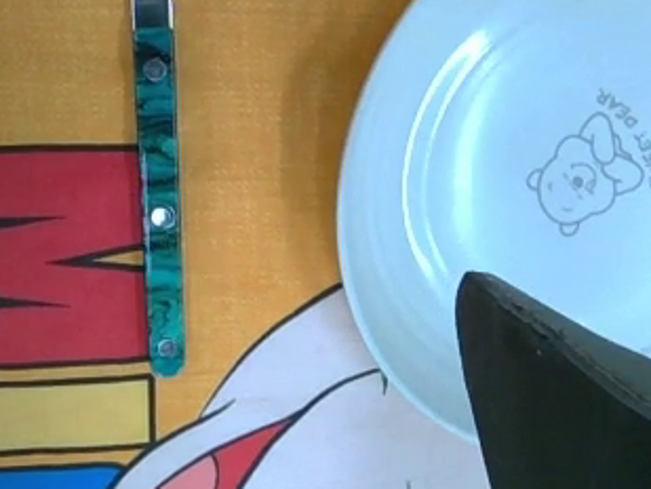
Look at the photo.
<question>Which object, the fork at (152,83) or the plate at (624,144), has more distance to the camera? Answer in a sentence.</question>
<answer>It would be the plate.</answer>
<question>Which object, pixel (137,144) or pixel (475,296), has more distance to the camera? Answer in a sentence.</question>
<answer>It would be pixel (137,144).</answer>
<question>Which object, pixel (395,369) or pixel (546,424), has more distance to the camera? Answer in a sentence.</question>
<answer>It would be pixel (395,369).</answer>
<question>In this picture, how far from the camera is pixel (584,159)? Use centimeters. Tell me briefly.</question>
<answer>Depth: 29 cm.</answer>
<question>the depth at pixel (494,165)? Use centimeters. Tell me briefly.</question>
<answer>Looks like 28 cm.</answer>
